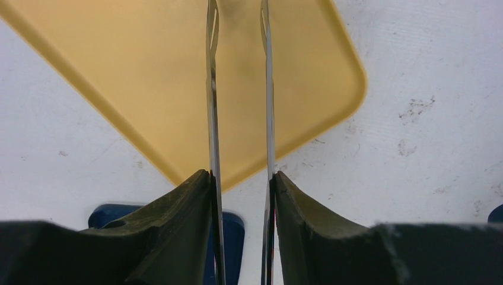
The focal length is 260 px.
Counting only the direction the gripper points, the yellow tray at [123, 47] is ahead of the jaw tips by 13cm.
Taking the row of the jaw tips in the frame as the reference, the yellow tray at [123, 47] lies above it.
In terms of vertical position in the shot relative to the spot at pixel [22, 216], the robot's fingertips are further up.
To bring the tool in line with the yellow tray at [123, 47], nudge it left.
